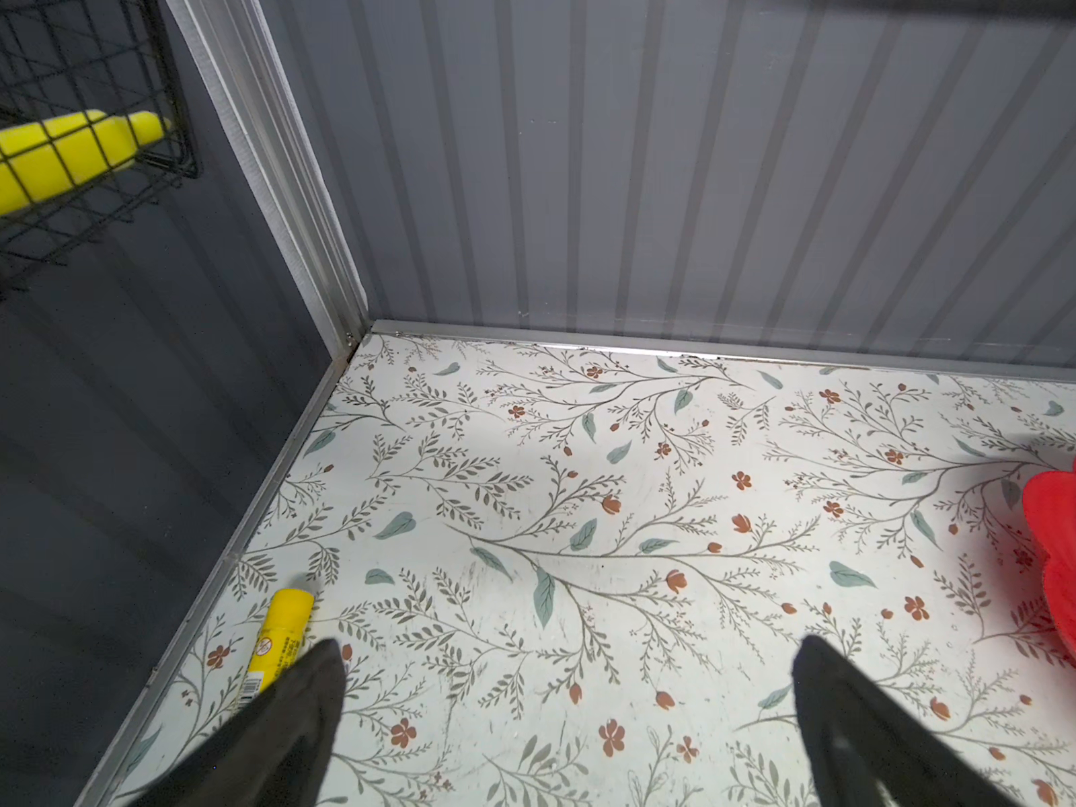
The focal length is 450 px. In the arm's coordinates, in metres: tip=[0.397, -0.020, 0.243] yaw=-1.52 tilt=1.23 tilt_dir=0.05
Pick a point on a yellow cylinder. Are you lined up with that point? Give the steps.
Yellow cylinder: pixel (282, 631)
Going straight down, the gripper lands at: (564, 795)
Error right in the picture ≈ -0.181 m
Error up in the picture ≈ 0.075 m
Picture right, in the arm's axes = (cos(yaw), sin(yaw)) = (cos(-1.52), sin(-1.52)) = (0.051, -0.999)
Picture up, in the arm's axes = (-sin(yaw), cos(yaw)) = (0.999, 0.051)
Move = error right · picture right + error up · picture up = -0.181 · (0.051, -0.999) + 0.075 · (0.999, 0.051) = (0.066, 0.185) m
Target = tip + move = (0.397, -0.020) + (0.066, 0.185) = (0.463, 0.165) m
Length of the move = √(0.066² + 0.185²) = 0.196 m
Lined up (within 0.02 m)? 0.196 ≥ 0.02, so no
